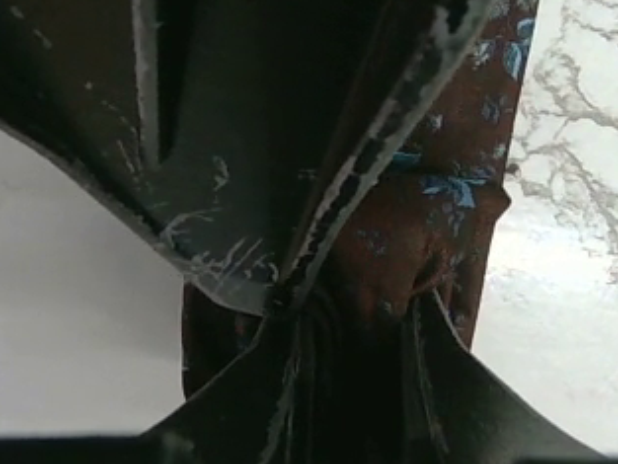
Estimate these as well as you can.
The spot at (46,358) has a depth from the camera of 17.2 centimetres.
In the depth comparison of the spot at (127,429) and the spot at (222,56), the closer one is the spot at (222,56).
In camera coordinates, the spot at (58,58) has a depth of 8.1 centimetres.
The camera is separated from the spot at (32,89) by 8.6 centimetres.
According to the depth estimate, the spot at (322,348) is 12.8 centimetres from the camera.
